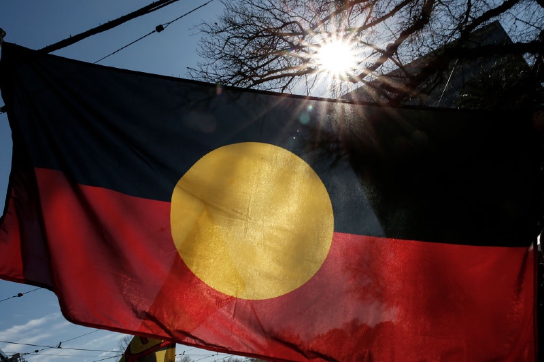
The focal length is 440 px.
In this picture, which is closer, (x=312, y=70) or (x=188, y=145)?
(x=188, y=145)

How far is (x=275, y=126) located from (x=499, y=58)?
5765mm

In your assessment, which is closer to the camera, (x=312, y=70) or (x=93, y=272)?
(x=93, y=272)

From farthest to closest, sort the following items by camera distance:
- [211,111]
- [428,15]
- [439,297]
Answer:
1. [428,15]
2. [211,111]
3. [439,297]

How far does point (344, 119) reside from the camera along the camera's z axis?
3.08 m

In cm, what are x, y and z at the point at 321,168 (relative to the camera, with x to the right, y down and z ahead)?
(33, -9, 298)

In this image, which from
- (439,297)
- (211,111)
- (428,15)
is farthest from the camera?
(428,15)

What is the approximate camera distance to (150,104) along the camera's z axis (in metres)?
3.06

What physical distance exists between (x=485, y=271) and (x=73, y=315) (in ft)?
8.08

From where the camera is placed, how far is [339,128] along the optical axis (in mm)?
3061

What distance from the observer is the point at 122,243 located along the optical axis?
2787 millimetres

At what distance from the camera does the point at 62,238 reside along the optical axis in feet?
8.98

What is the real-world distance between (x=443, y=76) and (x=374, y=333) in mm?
5156

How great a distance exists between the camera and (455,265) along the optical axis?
270 centimetres

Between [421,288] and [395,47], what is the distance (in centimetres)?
470

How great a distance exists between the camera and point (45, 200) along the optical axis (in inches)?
111

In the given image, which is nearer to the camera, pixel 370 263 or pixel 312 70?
pixel 370 263

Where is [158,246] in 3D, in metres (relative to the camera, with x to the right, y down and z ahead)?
(-0.72, 0.41, 2.80)

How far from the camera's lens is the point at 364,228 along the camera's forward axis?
287 cm

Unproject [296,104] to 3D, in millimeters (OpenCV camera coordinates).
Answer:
(170, -542, 3129)

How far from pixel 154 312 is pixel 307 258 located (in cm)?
97

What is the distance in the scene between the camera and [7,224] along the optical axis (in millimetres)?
2824

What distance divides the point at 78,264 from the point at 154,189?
65 centimetres
